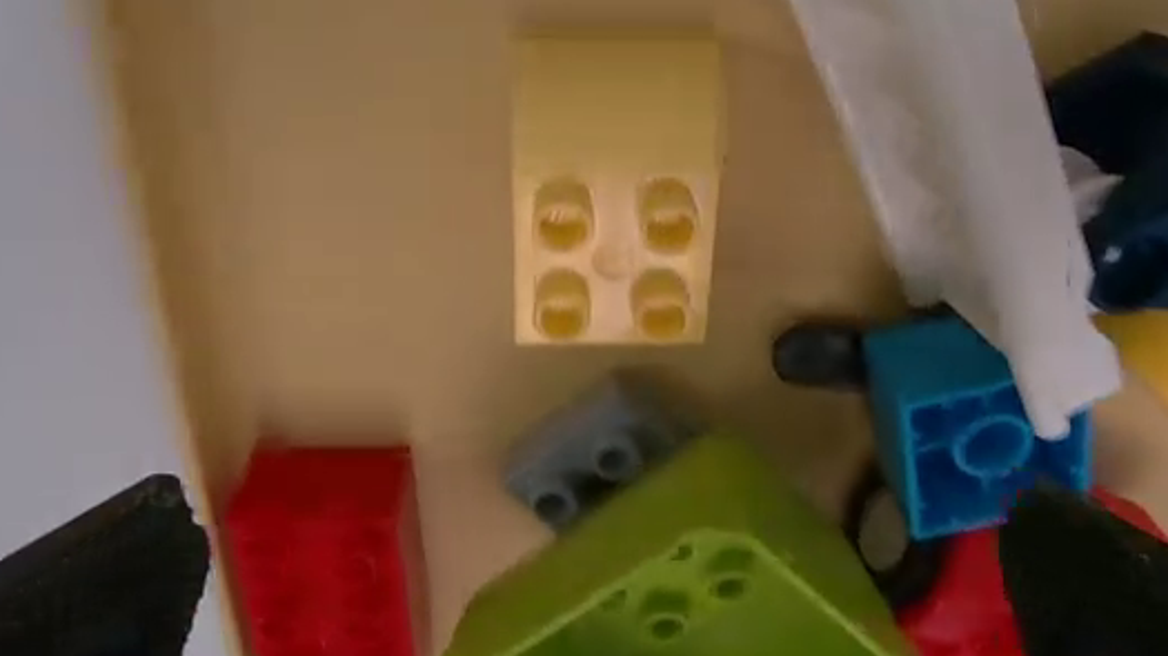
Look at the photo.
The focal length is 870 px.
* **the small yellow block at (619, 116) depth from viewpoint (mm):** 134
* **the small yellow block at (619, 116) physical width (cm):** 3.2
